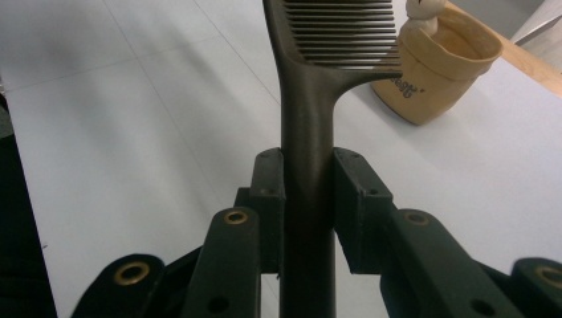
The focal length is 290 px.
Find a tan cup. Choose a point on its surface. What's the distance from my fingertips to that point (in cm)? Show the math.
Where the fingertips would meet: pixel (303, 175), depth ≈ 11.2 cm
Tan cup: pixel (447, 57), depth ≈ 21.8 cm
Forward = object depth − fingertip depth = 21.8 − 11.2 = 10.6 cm
Right of the fingertips ≈ 11.8 cm
Down from the fingertips ≈ -8.3 cm
Straight-line distance = √(forward² + right² + down²) = √(10.6² + 11.8² + (-8.3)²) = 17.9 cm
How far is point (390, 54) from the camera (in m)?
0.090
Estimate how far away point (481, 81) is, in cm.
33.1
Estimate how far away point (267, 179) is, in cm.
7.6
